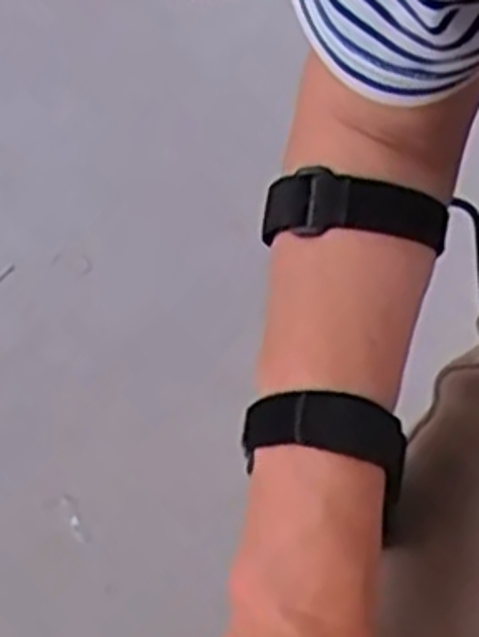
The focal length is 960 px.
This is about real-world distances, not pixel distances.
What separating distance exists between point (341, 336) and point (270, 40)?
47.96 inches

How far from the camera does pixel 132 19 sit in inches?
57.12

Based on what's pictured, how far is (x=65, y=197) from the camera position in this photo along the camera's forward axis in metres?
1.247

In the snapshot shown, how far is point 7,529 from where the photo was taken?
0.977m

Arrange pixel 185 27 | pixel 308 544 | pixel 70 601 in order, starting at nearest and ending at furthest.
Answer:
pixel 308 544
pixel 70 601
pixel 185 27

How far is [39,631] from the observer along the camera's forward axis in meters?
0.902

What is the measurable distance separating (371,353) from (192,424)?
0.699 metres

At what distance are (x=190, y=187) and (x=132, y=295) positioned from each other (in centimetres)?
19.7

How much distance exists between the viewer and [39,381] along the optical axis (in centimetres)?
109.3

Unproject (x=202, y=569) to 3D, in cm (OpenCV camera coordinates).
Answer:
(-3.7, 25.2, 94.3)

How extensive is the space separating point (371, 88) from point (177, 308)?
848mm

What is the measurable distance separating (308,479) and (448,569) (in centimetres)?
9.9

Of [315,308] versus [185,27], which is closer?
[315,308]

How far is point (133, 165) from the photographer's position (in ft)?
4.307

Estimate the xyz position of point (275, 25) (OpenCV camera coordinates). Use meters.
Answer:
(0.053, -0.443, 1.533)

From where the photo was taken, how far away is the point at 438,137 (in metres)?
0.401

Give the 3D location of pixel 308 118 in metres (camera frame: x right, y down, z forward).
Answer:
(0.027, -0.079, 0.397)

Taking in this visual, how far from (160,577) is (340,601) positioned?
2.078ft

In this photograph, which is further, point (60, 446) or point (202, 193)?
point (202, 193)

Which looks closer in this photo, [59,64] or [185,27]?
[59,64]

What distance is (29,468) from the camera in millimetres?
1033

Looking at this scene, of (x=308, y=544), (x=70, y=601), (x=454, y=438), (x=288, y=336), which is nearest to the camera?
(x=308, y=544)

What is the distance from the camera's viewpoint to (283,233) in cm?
39.3
